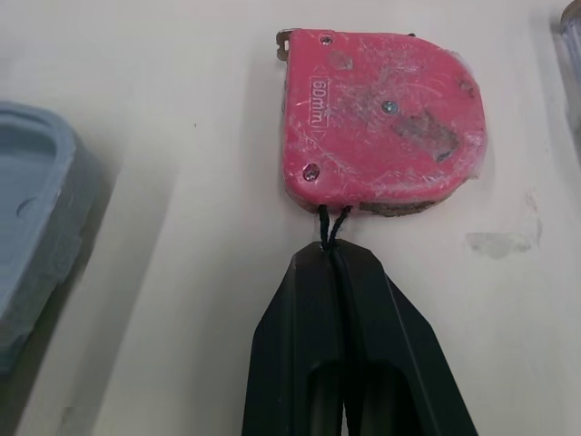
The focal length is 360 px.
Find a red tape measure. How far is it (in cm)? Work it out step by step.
Pixel: (381, 119)
Edges: (284, 122), (485, 122)
Size in pixels = 485 - 284 = 201 px
Actual size ~ 6.1 cm
Depth = focal length * actual size / size in pixels = 360 * 6.1 / 201 = 10.9 cm
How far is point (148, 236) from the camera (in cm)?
10.3
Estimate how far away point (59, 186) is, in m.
0.087
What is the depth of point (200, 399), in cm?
8.7
